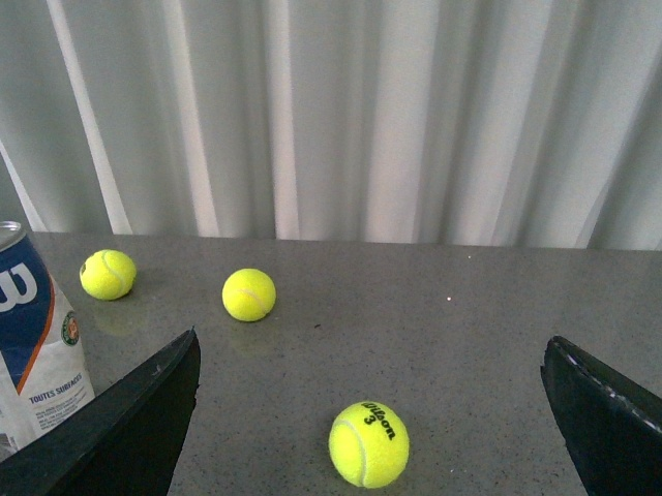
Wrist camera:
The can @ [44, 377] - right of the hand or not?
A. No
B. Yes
A. No
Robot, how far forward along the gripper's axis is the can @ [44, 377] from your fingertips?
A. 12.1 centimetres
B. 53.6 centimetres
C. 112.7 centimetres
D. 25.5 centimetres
A. 12.1 centimetres
